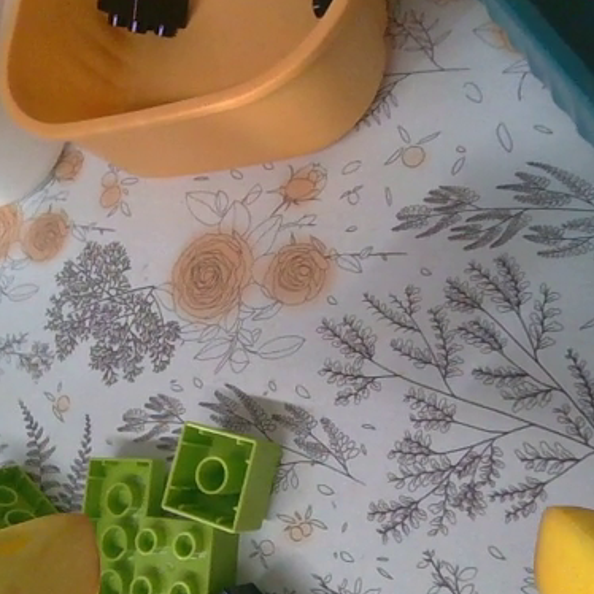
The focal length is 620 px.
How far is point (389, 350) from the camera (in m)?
0.23
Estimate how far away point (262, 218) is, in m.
0.27
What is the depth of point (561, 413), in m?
0.20
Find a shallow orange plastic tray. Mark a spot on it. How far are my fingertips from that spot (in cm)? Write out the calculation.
Where the fingertips would meet: at (317, 542), depth ≈ 9.3 cm
Shallow orange plastic tray: at (264, 80), depth ≈ 20.0 cm
Forward = object depth − fingertip depth = 20.0 − 9.3 = 10.7 cm
Right of the fingertips ≈ -1.6 cm
Down from the fingertips ≈ -10.9 cm
Straight-line distance = √(forward² + right² + down²) = √(10.7² + (-1.6)² + (-10.9)²) = 15.4 cm
